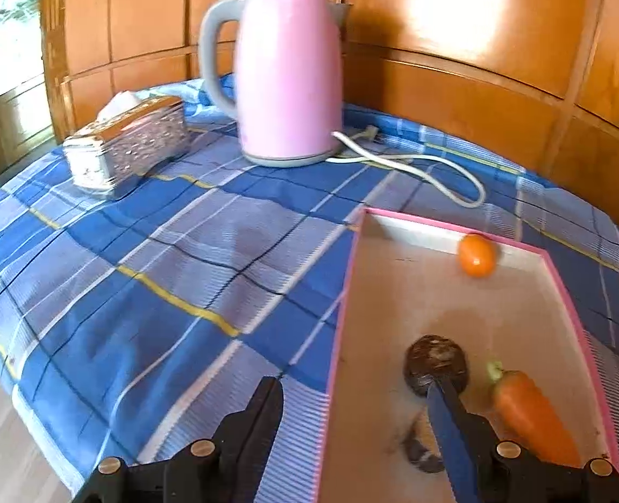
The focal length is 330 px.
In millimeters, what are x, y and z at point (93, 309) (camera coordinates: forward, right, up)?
(241, -190, -42)

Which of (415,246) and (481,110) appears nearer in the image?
(415,246)

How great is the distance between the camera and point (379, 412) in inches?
6.88

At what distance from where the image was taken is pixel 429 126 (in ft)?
1.659

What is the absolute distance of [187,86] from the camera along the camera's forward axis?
67.0 centimetres

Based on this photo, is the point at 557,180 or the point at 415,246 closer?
the point at 415,246

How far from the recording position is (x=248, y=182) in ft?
1.318

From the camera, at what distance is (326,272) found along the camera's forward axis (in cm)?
27.3

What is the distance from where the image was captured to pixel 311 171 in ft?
1.386

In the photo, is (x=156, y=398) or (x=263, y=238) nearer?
(x=156, y=398)

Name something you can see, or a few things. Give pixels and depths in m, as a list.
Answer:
- blue checked cloth (151, 267): 0.283 m
- pink-rimmed tray (340, 331): 0.184 m
- small orange (475, 256): 0.258 m
- carrot (534, 417): 0.141 m
- dark round fruit (434, 360): 0.178 m
- pink kettle (286, 78): 0.369 m

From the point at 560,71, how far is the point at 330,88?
13.96 inches

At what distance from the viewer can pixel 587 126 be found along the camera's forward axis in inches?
14.07

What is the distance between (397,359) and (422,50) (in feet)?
1.582

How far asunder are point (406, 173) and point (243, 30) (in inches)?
11.45

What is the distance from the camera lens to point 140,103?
0.421 m

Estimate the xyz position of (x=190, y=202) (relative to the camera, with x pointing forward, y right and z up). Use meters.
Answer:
(0.372, -0.141, 0.061)

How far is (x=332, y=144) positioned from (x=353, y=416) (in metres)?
0.364
